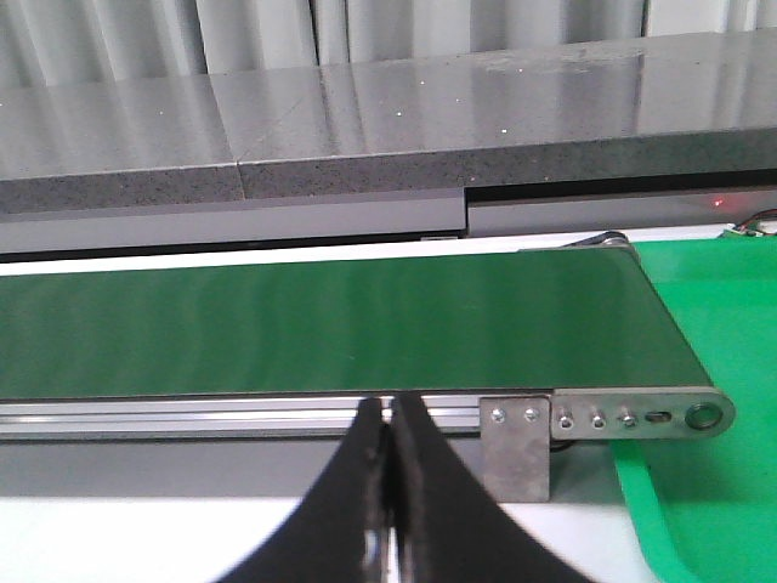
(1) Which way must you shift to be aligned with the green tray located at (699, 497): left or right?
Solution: right
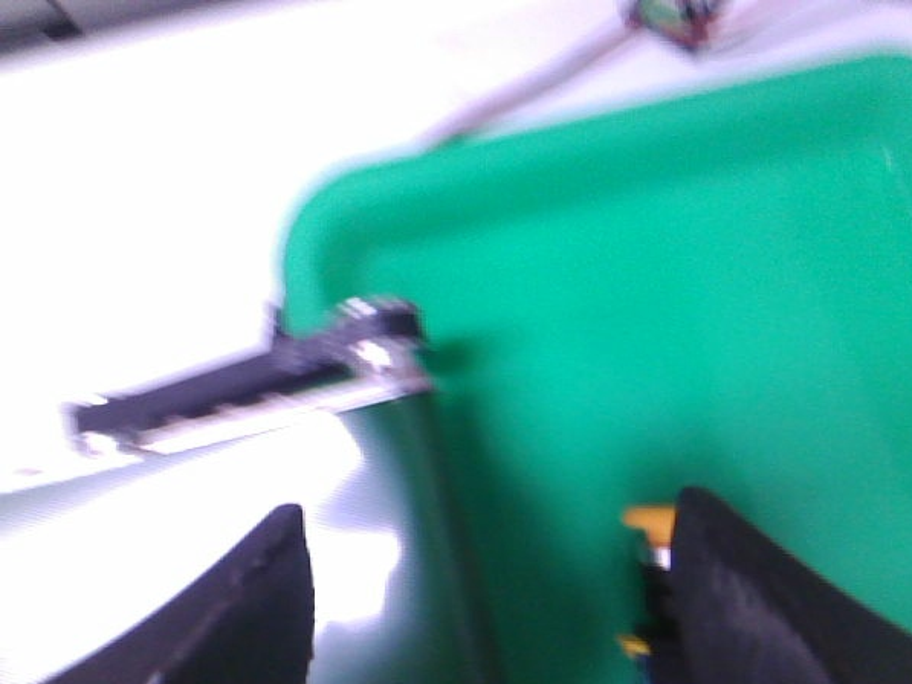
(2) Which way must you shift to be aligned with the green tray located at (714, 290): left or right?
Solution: right
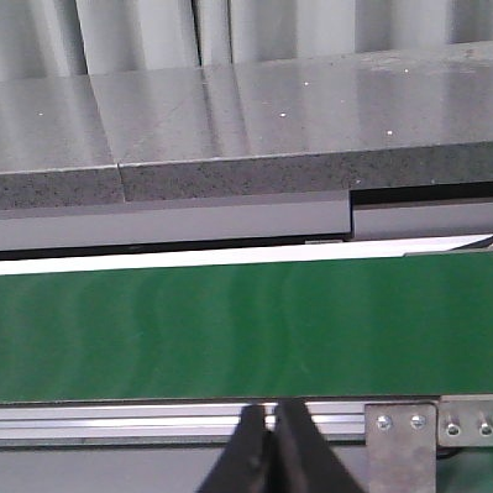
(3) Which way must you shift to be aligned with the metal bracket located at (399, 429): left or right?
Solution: right
